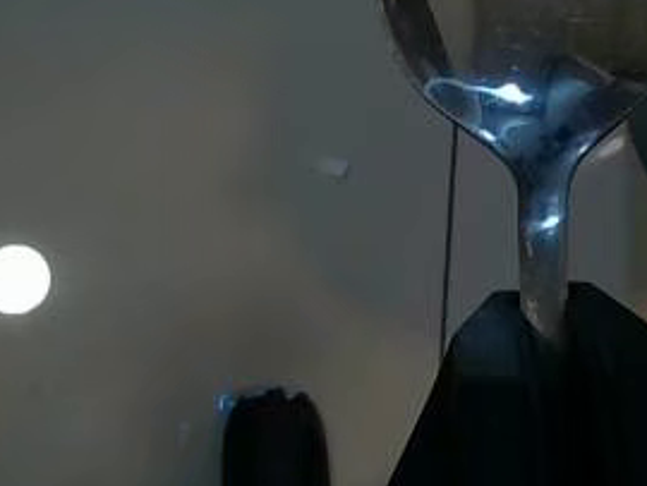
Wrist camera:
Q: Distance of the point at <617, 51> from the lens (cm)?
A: ~11.5 cm
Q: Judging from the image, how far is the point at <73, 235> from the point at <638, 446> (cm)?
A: ~61.0 cm
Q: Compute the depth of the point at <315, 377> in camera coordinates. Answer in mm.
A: ~641 mm
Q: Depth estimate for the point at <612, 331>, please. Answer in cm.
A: ~9.1 cm
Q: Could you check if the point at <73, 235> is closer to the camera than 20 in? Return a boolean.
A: false
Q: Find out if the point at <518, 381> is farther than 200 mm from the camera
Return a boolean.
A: false
